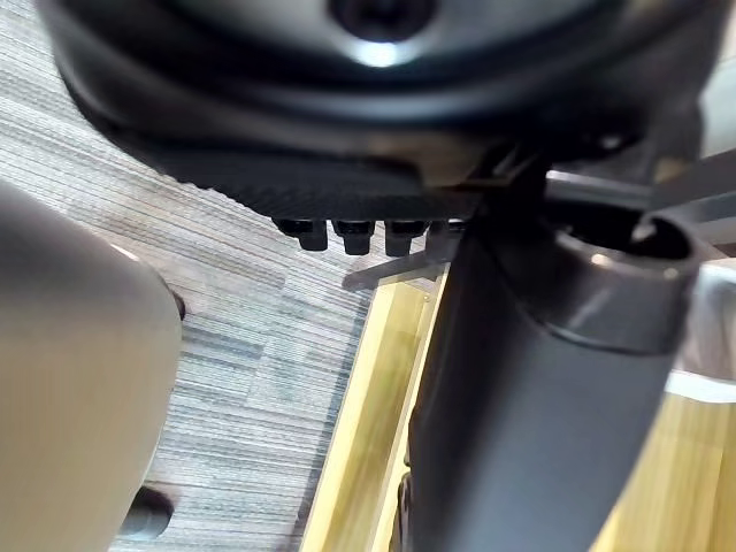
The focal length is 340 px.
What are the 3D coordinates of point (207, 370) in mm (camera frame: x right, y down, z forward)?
(-264, 118, 512)

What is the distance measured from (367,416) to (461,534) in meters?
0.486

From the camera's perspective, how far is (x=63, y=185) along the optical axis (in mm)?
441

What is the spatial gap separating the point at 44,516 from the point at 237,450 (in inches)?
17.54

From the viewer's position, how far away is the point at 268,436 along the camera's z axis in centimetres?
54.7

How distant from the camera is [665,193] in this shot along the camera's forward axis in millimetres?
159

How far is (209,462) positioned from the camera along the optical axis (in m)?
0.513

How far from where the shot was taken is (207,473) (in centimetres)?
51.2

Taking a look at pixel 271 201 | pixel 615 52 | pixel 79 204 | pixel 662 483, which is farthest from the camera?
pixel 79 204

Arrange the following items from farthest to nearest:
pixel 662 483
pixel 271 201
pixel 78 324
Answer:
1. pixel 662 483
2. pixel 78 324
3. pixel 271 201

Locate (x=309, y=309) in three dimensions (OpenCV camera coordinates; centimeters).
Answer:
(-12.3, 2.9, 57.5)

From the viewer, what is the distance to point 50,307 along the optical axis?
0.465 ft

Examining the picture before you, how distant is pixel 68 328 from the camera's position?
149mm

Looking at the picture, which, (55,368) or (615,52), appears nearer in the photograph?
(615,52)

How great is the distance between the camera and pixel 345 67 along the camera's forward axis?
0.040 meters

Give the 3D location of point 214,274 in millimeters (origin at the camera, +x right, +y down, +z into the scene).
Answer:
(-255, -27, 515)

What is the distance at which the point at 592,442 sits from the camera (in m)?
0.040

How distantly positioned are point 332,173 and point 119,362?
7.63 inches

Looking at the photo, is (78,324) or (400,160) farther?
(78,324)

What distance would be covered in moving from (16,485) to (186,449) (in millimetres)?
449

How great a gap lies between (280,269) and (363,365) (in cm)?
20.7

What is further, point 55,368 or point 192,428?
point 192,428

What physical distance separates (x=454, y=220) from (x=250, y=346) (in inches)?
20.79
